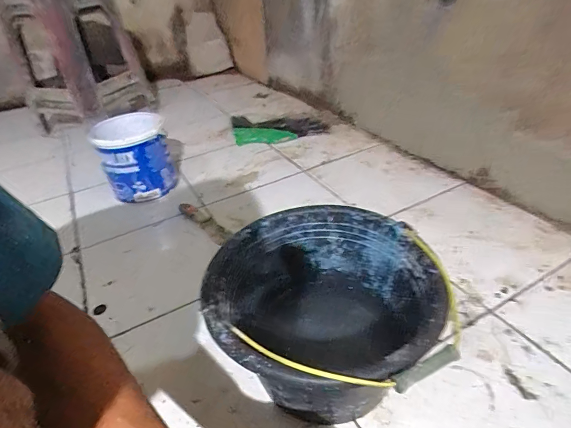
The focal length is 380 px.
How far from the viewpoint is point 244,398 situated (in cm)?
53.7

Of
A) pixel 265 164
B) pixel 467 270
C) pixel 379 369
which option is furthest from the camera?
pixel 265 164

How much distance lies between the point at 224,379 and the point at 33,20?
4.709ft

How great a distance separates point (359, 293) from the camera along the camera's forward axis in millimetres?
608

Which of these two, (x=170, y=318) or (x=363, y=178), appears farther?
(x=363, y=178)

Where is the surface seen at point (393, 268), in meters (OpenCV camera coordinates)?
(0.160, 0.081, 0.557)

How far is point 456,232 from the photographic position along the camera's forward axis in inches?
30.92

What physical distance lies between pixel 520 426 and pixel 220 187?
812 mm

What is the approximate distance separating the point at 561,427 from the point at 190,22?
8.550 ft

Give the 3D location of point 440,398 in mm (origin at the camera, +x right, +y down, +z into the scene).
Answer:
(211, 252, 513)

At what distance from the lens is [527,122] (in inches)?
31.13

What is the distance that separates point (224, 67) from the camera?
2318 millimetres

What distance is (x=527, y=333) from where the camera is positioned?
1.919 feet

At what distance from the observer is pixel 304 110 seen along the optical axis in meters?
1.496

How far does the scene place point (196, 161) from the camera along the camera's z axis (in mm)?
1191

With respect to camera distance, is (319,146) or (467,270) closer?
(467,270)

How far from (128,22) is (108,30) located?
69.2 cm

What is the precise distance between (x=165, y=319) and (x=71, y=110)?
1.072 m

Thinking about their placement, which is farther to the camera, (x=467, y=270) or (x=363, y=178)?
(x=363, y=178)

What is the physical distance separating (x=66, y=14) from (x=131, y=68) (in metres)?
0.281

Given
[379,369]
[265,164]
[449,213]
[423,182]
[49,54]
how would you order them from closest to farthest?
1. [379,369]
2. [449,213]
3. [423,182]
4. [265,164]
5. [49,54]

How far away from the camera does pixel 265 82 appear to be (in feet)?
6.457

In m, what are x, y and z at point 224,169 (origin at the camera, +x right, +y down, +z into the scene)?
(-0.183, -0.135, 1.133)
